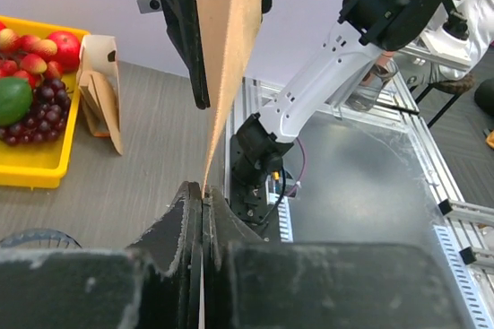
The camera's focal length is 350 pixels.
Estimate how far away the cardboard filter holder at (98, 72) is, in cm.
63.8
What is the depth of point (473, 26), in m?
1.272
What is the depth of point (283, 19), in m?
0.779
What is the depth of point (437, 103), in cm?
240.4
